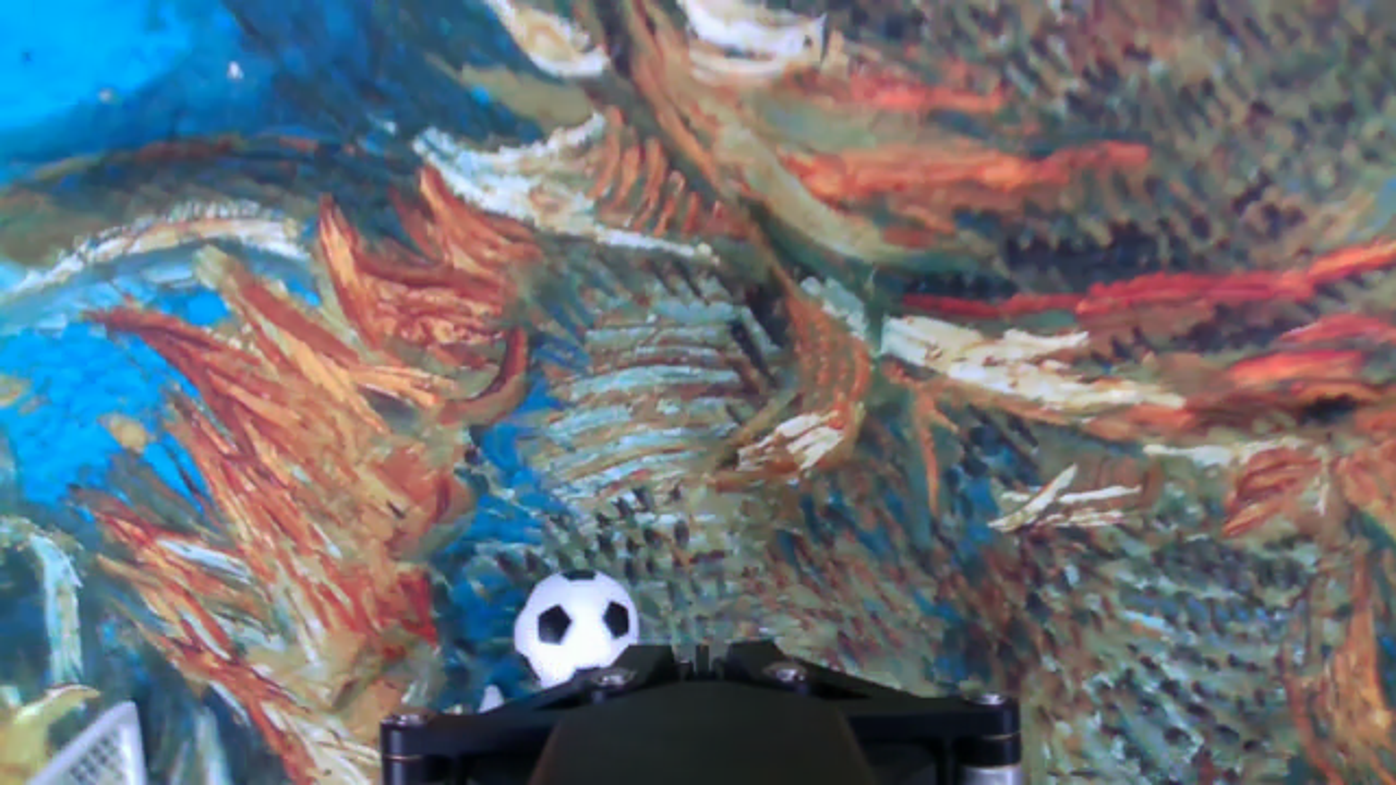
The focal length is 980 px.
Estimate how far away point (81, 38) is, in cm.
27.1
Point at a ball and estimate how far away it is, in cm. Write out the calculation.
Location: (574, 624)
Edges: (517, 651), (628, 596)
Size in the image = sqrt((628 - 517)**2 + (651 - 596)**2) = 124 px
Real size ~ 3.6 cm
Distance = focal length * real size / size in the image = 980 * 3.6 / 124 = 28.5 cm
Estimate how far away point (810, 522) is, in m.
0.307
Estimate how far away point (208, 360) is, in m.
0.287
